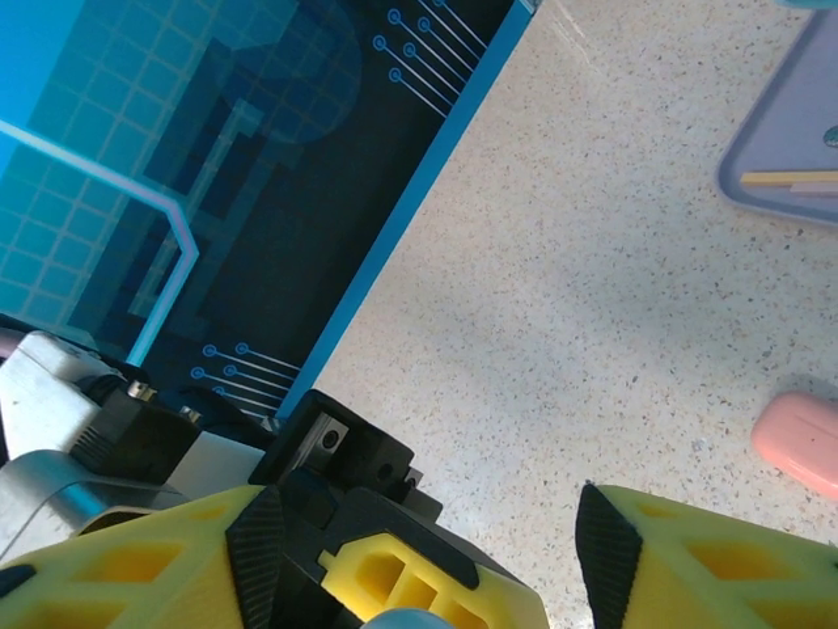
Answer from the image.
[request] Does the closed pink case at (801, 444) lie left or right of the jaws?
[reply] My answer: right.
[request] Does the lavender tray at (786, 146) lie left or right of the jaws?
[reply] My answer: right.
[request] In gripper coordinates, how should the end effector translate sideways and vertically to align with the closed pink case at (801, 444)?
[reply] Move the gripper 20.2 centimeters to the right and 10.8 centimeters down.
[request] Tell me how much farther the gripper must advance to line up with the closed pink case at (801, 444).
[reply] 14.7 centimeters more.
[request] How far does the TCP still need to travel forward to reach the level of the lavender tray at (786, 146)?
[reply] 30.0 centimeters from the fingertips.
